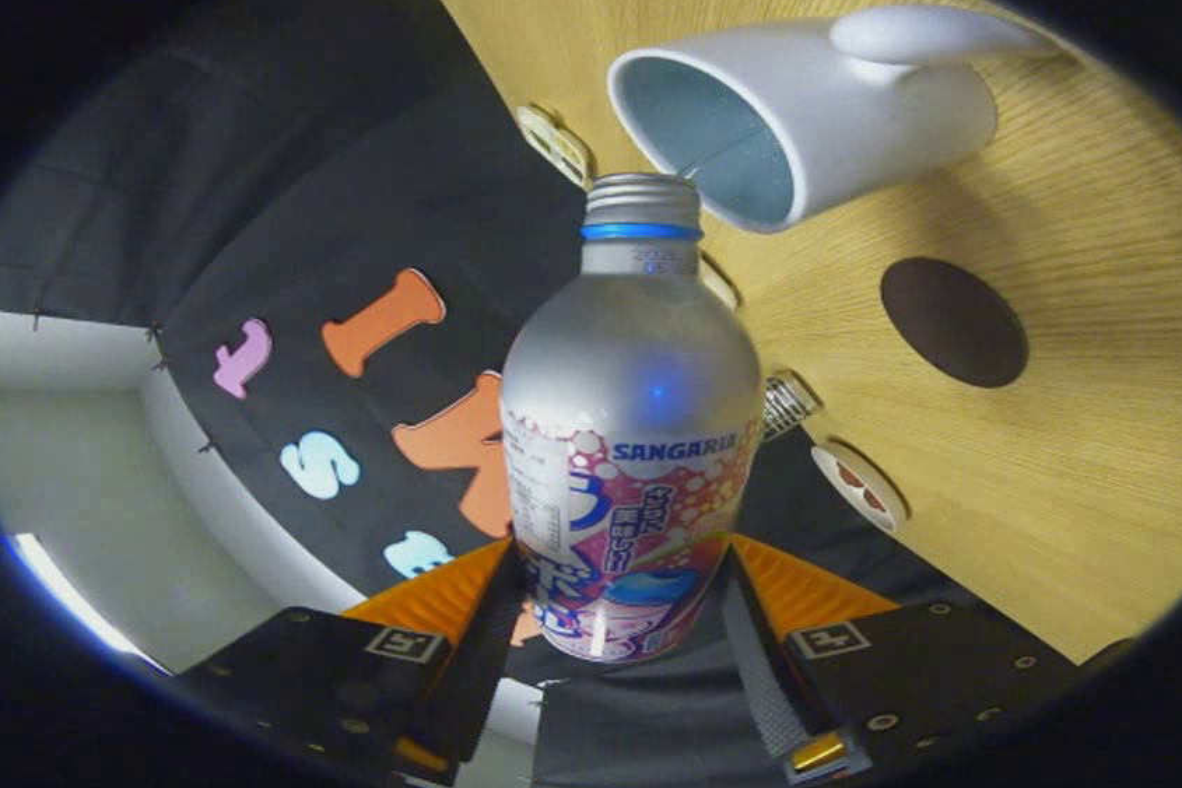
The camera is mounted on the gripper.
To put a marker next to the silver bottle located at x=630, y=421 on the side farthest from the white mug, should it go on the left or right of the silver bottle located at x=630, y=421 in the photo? Left
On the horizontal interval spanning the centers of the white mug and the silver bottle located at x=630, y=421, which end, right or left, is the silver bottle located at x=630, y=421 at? Left
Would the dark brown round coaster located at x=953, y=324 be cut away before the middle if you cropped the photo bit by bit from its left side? No
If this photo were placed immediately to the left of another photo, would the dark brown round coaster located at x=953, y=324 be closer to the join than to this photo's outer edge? Yes
